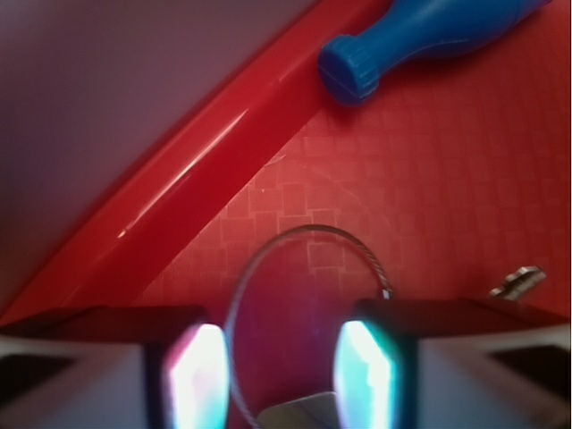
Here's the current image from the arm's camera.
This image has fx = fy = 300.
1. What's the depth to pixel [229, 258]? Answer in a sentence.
I'd say 87 millimeters.
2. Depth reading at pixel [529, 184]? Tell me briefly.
90 millimeters.
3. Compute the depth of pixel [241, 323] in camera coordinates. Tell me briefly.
Looks like 84 millimeters.
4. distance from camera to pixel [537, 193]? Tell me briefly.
About 89 millimeters.
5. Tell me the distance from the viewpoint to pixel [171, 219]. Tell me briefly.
Depth: 80 millimeters.
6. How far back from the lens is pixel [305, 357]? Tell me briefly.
Around 82 millimeters.
